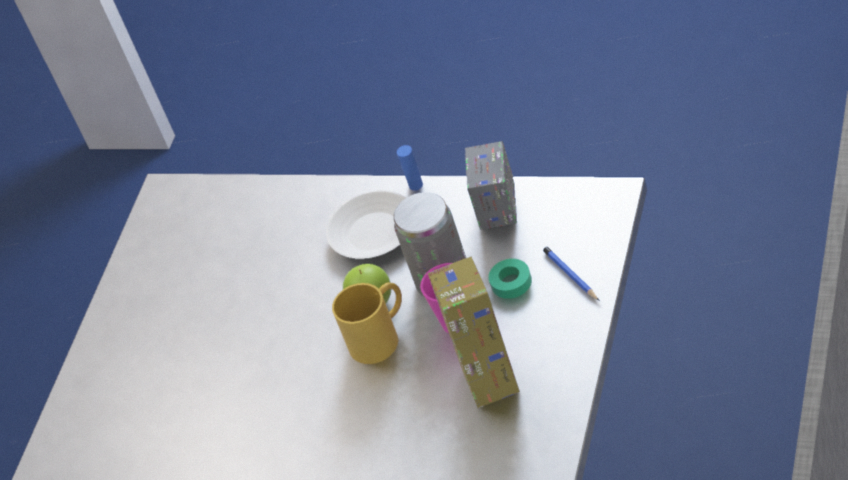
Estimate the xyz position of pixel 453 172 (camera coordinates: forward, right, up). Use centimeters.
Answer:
(419.1, 6.2, 14.3)

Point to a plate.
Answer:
(365, 224)

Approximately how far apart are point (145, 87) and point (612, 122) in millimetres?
1026

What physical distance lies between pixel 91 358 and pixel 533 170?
1342mm

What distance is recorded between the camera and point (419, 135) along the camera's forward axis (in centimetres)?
429.4

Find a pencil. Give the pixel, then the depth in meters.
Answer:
(570,272), 2.942 meters

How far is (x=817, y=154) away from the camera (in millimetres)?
3977

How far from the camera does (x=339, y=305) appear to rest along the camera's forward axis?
2.914 meters

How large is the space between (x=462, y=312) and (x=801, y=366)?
115.1 cm

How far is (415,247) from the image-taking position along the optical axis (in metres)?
2.893

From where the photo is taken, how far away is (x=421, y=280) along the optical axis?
2.952 meters

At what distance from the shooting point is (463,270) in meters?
2.708

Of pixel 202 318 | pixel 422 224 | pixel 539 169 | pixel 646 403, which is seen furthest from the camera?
pixel 539 169

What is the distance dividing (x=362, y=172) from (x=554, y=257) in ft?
4.395

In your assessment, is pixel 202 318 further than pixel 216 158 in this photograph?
No

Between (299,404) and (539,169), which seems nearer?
(299,404)

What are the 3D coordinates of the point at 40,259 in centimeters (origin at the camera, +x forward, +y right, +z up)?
(431.3, -83.6, -4.3)

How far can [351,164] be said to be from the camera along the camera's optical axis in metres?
4.283

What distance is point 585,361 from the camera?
283.3 centimetres
